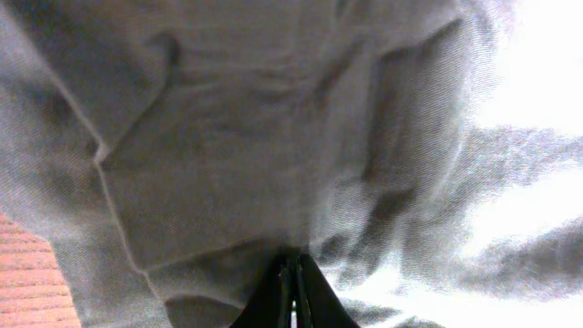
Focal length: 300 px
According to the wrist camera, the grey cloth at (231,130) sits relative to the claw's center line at 4.5 cm up.
